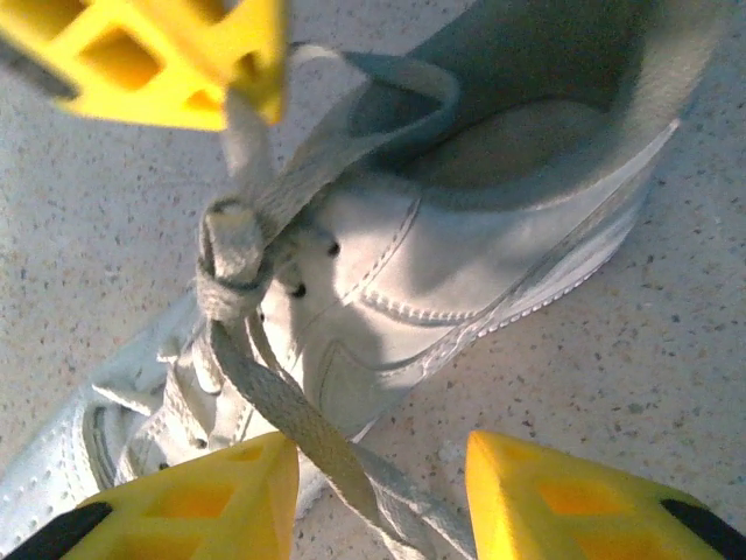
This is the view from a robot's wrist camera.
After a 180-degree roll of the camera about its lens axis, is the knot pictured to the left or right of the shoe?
right
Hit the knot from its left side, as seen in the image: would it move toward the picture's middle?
yes
